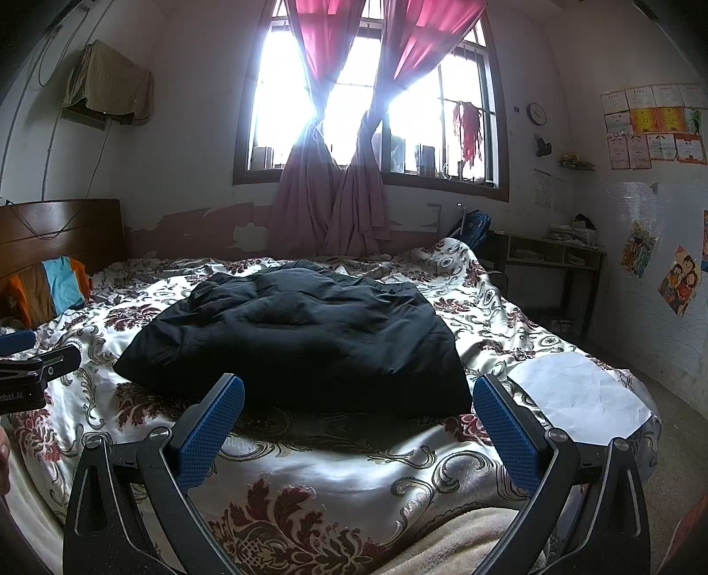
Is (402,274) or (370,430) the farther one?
(402,274)

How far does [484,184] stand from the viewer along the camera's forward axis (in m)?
1.51

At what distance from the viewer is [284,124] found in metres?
1.34

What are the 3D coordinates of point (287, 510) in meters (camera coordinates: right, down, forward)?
(-0.062, 0.193, 0.189)

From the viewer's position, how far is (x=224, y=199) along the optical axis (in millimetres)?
1355

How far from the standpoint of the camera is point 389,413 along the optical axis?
30.2 cm

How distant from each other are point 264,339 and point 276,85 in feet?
5.47

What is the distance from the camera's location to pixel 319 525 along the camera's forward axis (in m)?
0.18

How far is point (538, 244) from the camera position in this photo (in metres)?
1.29

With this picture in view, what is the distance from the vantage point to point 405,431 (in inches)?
11.47

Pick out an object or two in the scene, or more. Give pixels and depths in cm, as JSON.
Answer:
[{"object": "desk", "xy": [553, 256], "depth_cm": 130.3}]

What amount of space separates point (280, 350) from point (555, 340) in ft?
2.26

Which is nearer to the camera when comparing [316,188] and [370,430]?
[370,430]

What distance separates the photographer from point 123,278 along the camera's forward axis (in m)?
1.06

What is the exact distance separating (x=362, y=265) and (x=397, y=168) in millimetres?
685

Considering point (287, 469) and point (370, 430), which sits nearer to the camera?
point (287, 469)

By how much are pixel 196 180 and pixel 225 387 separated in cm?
165.9

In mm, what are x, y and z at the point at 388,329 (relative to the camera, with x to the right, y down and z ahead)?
(47, 42, 381)
